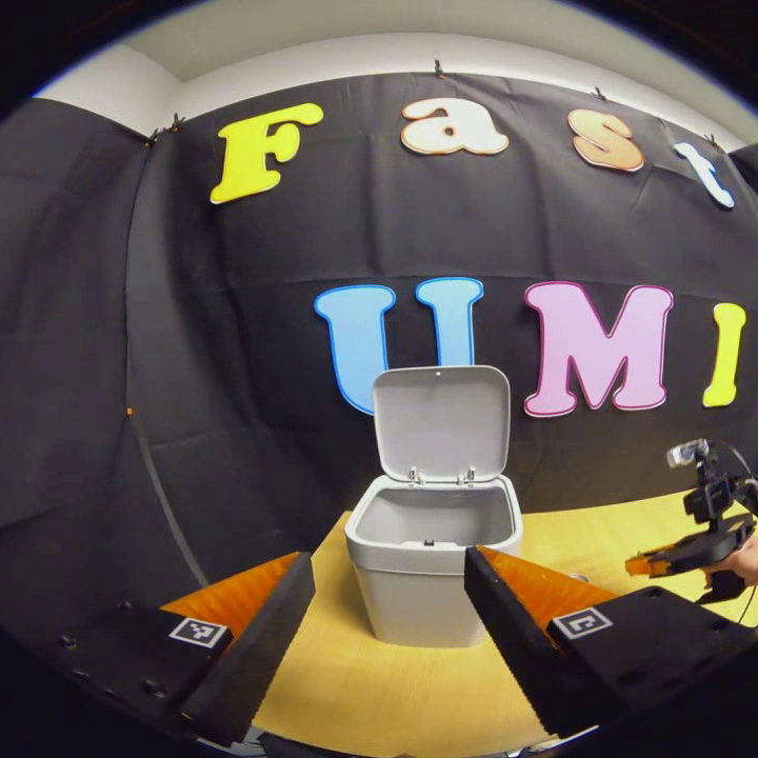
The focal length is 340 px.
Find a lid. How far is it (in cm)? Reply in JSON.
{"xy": [441, 403], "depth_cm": 46.5}
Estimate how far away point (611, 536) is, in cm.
58.9
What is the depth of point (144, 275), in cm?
56.4
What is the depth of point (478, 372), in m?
0.437
